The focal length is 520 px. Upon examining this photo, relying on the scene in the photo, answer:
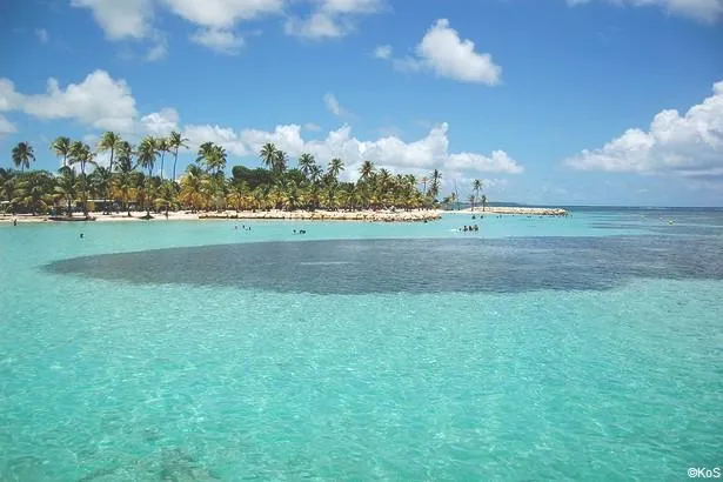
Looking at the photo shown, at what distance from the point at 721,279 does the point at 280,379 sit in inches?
1253

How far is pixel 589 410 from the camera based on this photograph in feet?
40.4

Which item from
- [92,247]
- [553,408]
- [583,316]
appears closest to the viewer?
[553,408]

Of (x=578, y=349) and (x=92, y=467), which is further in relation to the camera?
(x=578, y=349)

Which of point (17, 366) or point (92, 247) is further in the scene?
point (92, 247)

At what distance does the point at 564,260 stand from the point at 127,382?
128ft

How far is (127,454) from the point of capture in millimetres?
10055

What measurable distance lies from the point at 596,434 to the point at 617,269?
30.7 meters

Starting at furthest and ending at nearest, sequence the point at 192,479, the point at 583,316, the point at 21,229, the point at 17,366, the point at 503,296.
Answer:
the point at 21,229
the point at 503,296
the point at 583,316
the point at 17,366
the point at 192,479

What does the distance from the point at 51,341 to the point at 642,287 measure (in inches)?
1165

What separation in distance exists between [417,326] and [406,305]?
4.08 m

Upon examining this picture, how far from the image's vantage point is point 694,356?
16.4 m

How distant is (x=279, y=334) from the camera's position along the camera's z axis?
19.0m

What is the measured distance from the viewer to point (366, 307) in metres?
23.9

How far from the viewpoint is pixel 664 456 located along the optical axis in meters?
10.1

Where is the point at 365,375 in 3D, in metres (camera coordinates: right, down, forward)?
(0.10, 3.81, 14.73)

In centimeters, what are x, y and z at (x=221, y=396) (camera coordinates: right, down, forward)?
(-353, 394, 1314)

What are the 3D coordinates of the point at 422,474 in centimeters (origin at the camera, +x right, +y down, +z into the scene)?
(112, 427, 952)

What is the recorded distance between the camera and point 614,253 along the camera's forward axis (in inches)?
2056

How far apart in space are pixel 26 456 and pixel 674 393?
14894 mm

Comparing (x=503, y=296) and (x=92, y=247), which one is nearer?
(x=503, y=296)

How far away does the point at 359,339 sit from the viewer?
60.7 ft

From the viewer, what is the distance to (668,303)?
25031 millimetres
